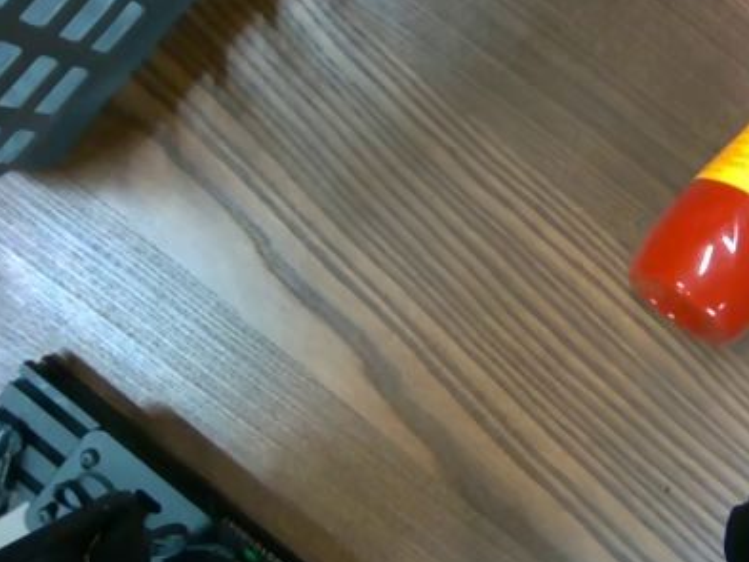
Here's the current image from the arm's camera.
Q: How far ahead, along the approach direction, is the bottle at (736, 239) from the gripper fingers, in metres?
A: 0.167 metres along the approach axis.
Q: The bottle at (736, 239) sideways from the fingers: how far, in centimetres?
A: For the bottle at (736, 239): 11.8 centimetres right.
